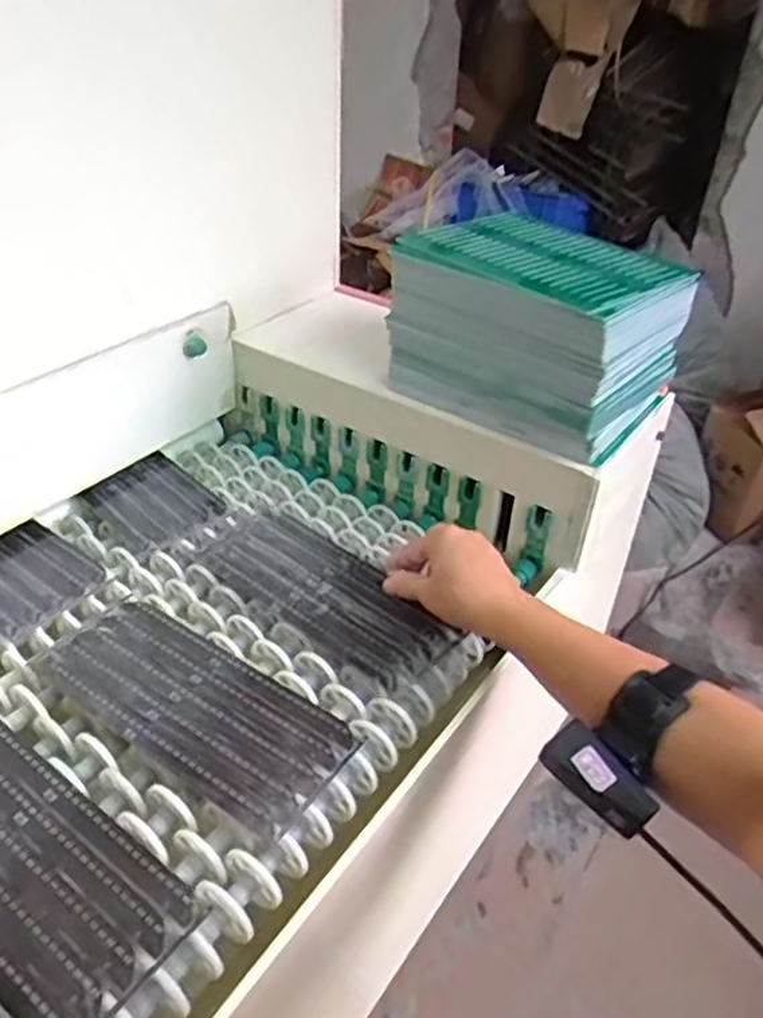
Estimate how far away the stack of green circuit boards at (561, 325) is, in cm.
69.8
